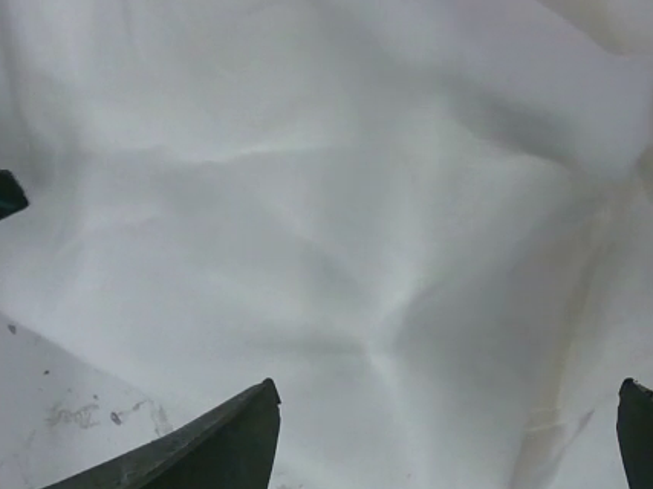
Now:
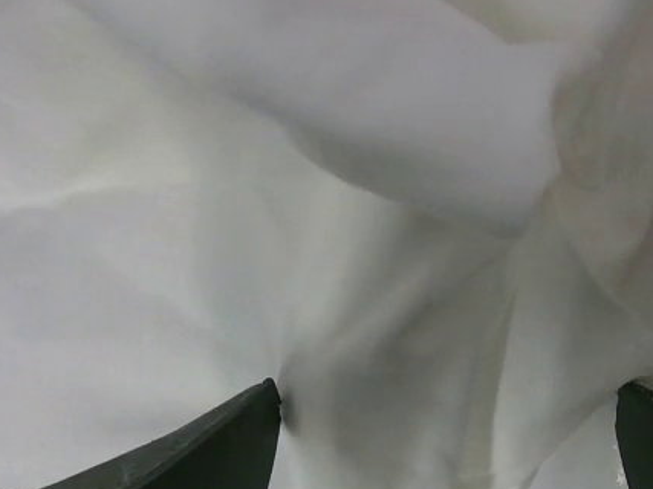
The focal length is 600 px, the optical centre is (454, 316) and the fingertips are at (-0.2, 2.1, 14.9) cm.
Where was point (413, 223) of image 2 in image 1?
[532, 182]
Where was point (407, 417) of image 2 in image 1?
[495, 353]
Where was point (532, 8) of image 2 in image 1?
[632, 38]
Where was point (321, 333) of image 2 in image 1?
[436, 276]
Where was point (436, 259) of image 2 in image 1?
[540, 218]
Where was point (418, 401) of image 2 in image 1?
[506, 338]
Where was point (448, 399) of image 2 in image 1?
[531, 340]
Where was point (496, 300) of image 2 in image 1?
[579, 260]
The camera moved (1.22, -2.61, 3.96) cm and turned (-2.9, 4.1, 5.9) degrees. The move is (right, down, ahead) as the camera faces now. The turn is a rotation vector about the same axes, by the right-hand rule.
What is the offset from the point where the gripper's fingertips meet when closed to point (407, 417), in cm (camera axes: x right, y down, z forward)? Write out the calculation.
Same point in image 1: (495, 353)
Lens distortion: small
With the camera's turn undone = (495, 353) rotated by (2.9, -4.1, -5.9) degrees = (454, 320)
Parallax in y = 320 - 417 = -97 px
Pixels from centre = 320 - 316 = 4 px
Depth = (focal length * move down - pixels from centre * move ahead) / parallax = (600 * (-2.61) - 4 * 3.96) / (-97) = (-1566 - 15.84) / (-97) = -1581.84 / (-97) = 16.3 cm
Right of the camera = (x - centre x) * depth / focal length = (407 - 454) * 16.3 / 600 = -1.3 cm
Down from the camera = (y - centre y) * depth / focal length = (417 - 316) * 16.3 / 600 = 2.7 cm
From the fingertips = (right, down, depth) - fingertips = (-1.3, 2.7, 16.3) - (-0.2, 2.1, 14.9) = (-1.1, 0.6, 1.4) cm
Between the fingers? maybe
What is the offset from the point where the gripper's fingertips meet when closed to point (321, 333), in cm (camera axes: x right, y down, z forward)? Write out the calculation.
Same point in image 1: (436, 276)
Lens distortion: small
With the camera's turn undone = (436, 276) rotated by (2.9, -4.1, -5.9) degrees = (387, 249)
Parallax in y = 249 - 333 = -84 px
Pixels from centre = 249 - 316 = -67 px
Depth = (focal length * move down - pixels from centre * move ahead) / parallax = (600 * (-2.61) - (-67) * 3.96) / (-84) = (-1566 - (-265.32)) / (-84) = -1300.68 / (-84) = 15.5 cm
Right of the camera = (x - centre x) * depth / focal length = (321 - 454) * 15.5 / 600 = -3.4 cm
Down from the camera = (y - centre y) * depth / focal length = (333 - 316) * 15.5 / 600 = 0.4 cm
From the fingertips = (right, down, depth) - fingertips = (-3.4, 0.4, 15.5) - (-0.2, 2.1, 14.9) = (-3.2, -1.7, 0.6) cm
Between the fingers? no
